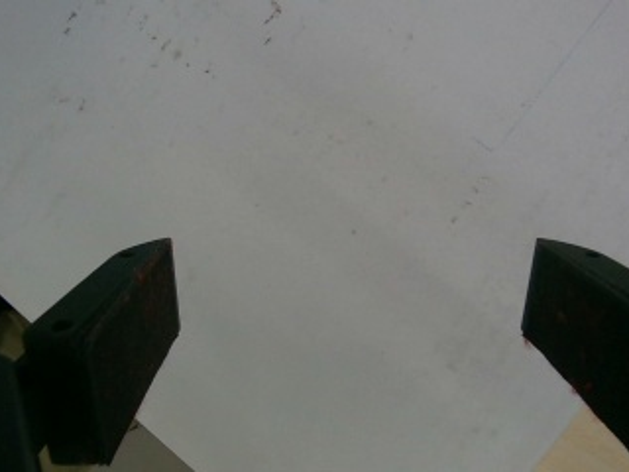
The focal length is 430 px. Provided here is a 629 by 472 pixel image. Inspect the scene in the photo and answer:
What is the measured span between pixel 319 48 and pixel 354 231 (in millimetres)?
110

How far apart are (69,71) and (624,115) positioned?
32.3 cm

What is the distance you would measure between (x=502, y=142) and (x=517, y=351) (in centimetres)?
11.4

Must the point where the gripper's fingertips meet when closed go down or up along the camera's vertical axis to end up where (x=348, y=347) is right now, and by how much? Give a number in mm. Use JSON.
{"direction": "down", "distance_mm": 54}

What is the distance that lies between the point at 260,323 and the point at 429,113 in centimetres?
15.2

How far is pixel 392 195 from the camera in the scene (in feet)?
0.787

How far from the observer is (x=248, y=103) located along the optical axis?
25.0 centimetres

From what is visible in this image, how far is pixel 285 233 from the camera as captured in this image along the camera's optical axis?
0.793 feet

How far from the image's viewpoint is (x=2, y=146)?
258 millimetres

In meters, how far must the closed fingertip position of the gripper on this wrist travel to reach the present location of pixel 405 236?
0.132

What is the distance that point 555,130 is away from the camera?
23.6cm

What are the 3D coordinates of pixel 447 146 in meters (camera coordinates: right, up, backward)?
(0.074, 0.050, -0.240)

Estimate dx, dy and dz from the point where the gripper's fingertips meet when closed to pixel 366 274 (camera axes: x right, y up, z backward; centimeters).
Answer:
(2.1, -1.5, -12.5)

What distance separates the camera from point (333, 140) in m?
0.245

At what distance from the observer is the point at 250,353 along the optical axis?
0.780 feet

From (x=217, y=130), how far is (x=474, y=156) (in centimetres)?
14.7

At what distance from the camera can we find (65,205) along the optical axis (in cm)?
25.1

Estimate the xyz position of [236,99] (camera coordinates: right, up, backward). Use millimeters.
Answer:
(-46, 80, -251)

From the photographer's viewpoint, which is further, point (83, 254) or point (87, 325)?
point (83, 254)

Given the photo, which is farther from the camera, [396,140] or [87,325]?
[396,140]

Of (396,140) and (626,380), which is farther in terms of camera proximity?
(396,140)

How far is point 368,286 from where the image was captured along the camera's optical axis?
0.776 feet

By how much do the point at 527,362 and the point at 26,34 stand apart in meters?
0.355

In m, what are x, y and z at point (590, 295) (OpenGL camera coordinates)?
(0.051, -0.011, -0.078)

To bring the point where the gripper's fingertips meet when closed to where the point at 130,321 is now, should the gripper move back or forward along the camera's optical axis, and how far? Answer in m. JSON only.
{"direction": "back", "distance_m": 0.037}
